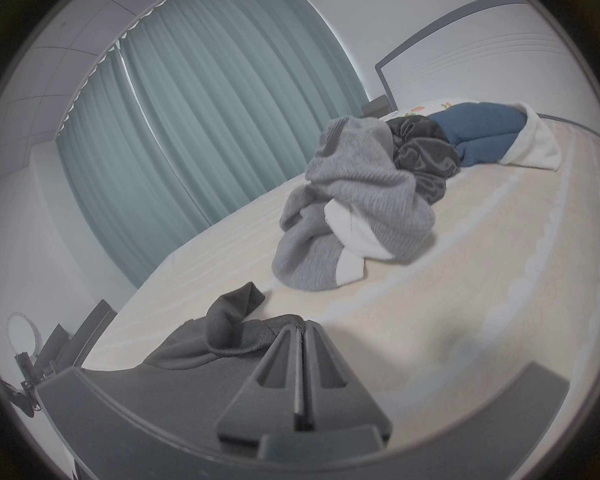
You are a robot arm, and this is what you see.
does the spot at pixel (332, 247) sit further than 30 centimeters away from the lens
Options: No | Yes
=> No
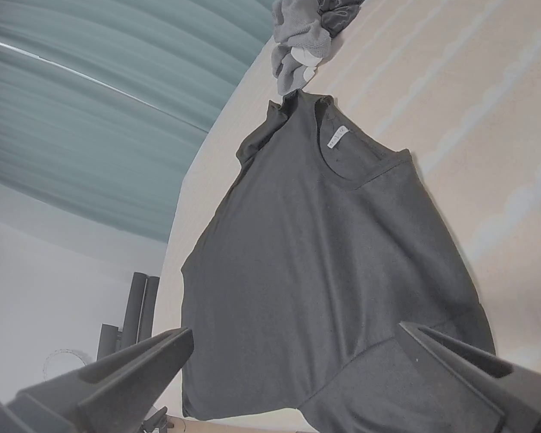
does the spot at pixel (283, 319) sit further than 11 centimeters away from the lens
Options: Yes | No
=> Yes
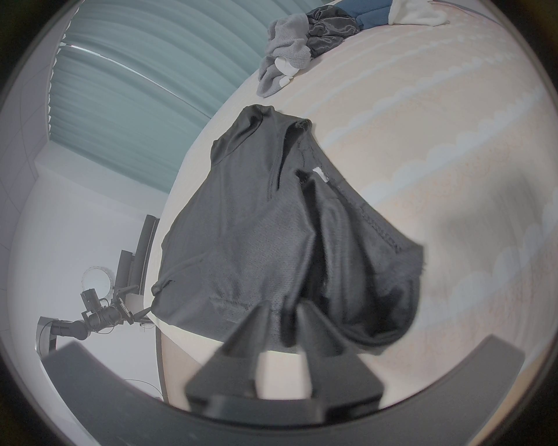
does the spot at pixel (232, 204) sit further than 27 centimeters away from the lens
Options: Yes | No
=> No
